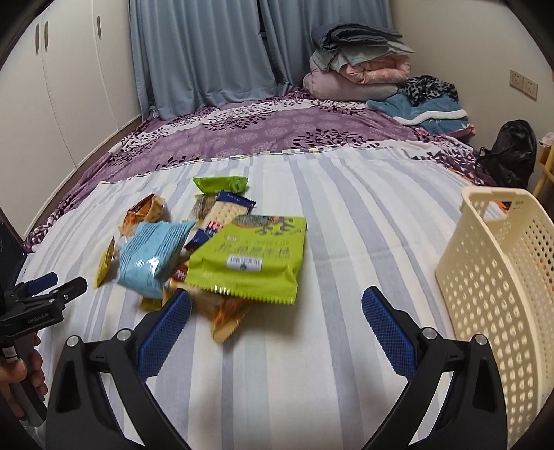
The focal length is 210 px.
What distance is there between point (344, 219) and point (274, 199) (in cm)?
11.4

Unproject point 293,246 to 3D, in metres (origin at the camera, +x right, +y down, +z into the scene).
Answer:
(0.014, 0.016, 0.179)

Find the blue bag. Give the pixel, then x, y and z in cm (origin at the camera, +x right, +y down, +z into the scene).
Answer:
[152,253], at (-12.6, 2.5, 19.0)

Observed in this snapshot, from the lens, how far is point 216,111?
109.3cm

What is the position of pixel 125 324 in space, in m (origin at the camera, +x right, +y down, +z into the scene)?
(-0.181, 0.115, 0.189)

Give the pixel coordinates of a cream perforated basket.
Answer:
[499,277]

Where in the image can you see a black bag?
[512, 152]

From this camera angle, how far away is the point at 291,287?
0.143m

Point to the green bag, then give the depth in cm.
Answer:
(253,258), 16.0 cm

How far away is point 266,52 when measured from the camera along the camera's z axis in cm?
101.3

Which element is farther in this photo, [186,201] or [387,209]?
[186,201]

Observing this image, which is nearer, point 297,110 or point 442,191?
point 442,191

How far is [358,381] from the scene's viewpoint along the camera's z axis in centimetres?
13.4

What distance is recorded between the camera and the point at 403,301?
0.179 metres

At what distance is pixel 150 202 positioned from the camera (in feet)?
0.969

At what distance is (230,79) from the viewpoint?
113.7 cm

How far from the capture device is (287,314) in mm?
191

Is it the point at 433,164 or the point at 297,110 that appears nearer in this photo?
the point at 433,164

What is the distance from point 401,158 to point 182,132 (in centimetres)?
96.4

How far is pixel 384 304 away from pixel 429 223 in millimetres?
236

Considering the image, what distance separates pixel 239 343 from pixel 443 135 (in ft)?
3.779
